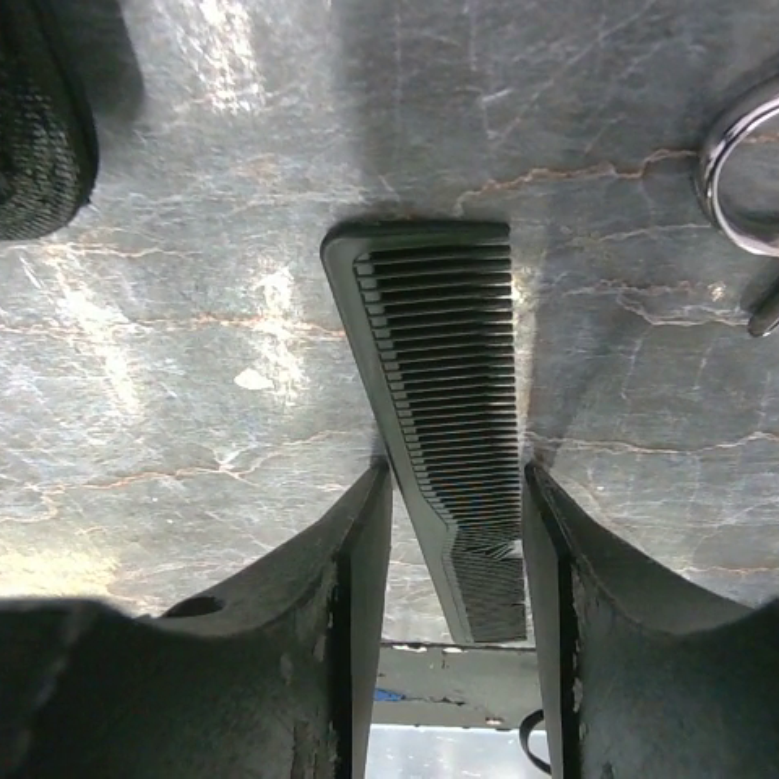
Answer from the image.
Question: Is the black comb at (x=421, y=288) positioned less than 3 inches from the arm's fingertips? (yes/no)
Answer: Yes

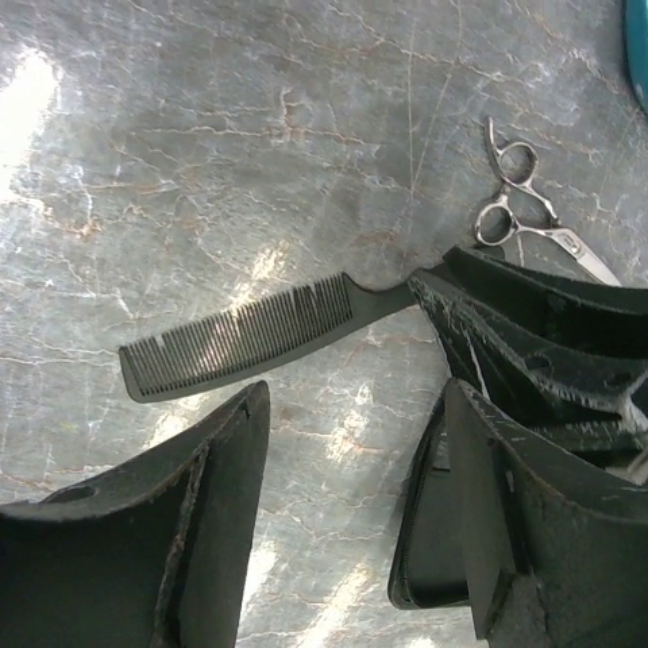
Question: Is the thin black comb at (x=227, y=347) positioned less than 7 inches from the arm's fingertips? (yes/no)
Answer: Yes

